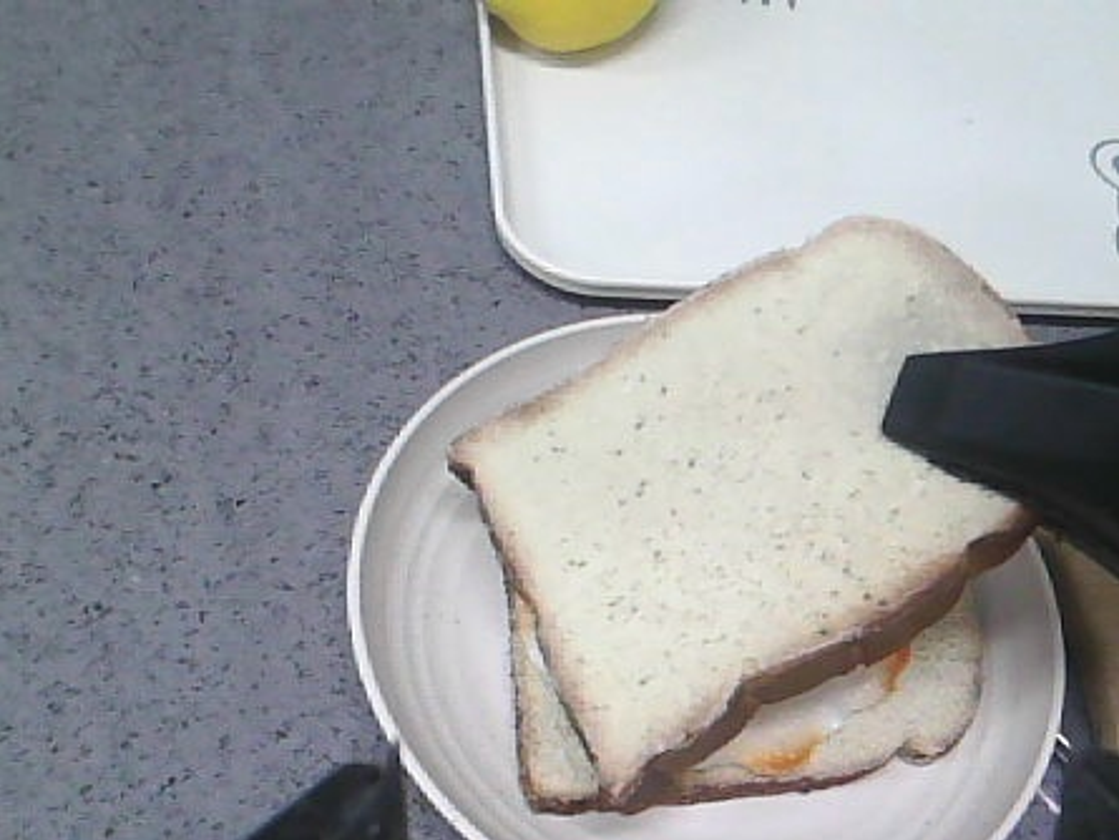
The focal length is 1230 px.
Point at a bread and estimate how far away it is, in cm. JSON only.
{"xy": [717, 539], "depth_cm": 29.4}
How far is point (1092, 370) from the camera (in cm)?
26.2
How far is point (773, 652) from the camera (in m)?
0.281
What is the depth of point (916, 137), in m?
0.507
